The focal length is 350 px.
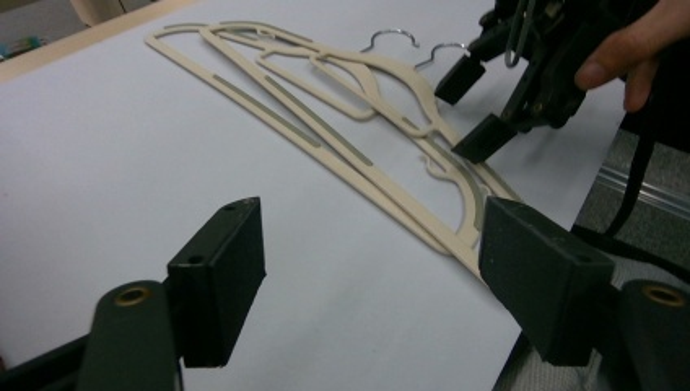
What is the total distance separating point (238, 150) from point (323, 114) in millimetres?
81

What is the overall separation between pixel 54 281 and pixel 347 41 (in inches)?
13.52

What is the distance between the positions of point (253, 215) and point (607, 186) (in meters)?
1.23

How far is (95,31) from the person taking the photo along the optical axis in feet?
1.53

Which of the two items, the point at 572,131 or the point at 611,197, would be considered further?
the point at 611,197

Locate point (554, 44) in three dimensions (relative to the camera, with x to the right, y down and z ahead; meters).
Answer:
(0.126, -0.092, 0.212)

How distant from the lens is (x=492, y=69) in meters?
0.36

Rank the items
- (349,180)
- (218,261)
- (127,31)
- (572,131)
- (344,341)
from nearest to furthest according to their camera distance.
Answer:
(218,261) < (344,341) < (349,180) < (572,131) < (127,31)

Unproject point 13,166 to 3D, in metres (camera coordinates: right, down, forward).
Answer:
(-0.264, -0.023, 0.279)

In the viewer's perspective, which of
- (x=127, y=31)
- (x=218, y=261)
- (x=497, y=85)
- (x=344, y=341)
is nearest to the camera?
(x=218, y=261)

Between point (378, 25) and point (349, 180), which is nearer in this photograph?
point (349, 180)

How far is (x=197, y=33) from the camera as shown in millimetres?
413

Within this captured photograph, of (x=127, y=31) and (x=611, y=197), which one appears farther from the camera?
(x=611, y=197)

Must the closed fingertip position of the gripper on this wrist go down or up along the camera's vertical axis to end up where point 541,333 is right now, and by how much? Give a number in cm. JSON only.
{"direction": "down", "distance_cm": 2.2}

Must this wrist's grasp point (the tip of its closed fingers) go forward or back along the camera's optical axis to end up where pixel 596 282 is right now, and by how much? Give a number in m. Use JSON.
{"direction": "back", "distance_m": 0.046}

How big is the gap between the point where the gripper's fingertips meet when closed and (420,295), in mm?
115

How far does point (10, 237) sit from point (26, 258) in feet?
0.09

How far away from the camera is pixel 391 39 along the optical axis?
40.0 cm

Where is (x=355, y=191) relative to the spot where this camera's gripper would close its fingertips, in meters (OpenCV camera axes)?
(-0.002, -0.011, 0.147)

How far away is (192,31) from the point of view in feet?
1.36

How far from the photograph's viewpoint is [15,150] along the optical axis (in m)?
0.29

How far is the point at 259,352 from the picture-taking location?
0.621ft

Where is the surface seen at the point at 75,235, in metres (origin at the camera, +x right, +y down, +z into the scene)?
(-0.182, 0.027, 0.237)

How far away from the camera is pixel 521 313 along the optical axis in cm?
8.3

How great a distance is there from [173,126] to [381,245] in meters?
0.21

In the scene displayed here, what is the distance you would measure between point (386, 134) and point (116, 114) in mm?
245

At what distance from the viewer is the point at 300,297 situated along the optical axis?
0.21 metres
